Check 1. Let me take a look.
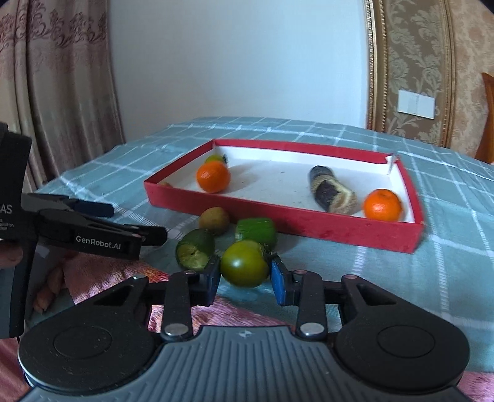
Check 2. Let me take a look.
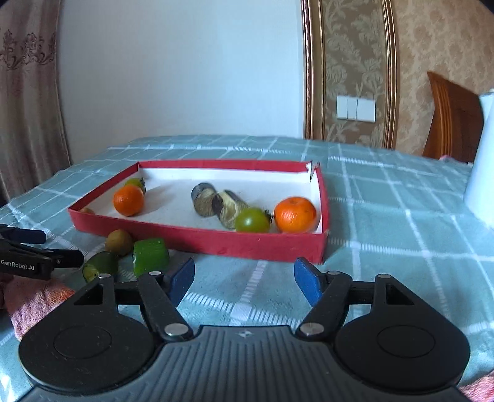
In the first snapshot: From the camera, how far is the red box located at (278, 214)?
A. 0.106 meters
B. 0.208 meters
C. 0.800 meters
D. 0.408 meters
B.
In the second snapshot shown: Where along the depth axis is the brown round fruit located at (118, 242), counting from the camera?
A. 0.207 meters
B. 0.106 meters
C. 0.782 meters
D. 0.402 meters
A.
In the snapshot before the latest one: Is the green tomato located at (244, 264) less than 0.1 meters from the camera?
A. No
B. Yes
A.
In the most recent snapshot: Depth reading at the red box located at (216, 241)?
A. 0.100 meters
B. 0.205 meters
B.
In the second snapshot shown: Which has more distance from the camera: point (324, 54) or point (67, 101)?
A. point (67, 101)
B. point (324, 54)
A.
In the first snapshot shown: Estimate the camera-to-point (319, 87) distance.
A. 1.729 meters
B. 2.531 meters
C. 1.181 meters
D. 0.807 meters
D.
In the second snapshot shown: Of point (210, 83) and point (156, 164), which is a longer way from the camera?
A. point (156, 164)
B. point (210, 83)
B.
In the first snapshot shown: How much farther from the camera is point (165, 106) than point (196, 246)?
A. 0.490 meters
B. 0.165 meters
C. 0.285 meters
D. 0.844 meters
D.
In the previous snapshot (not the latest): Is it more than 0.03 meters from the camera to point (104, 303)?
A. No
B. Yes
B.
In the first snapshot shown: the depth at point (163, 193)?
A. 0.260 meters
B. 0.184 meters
A.
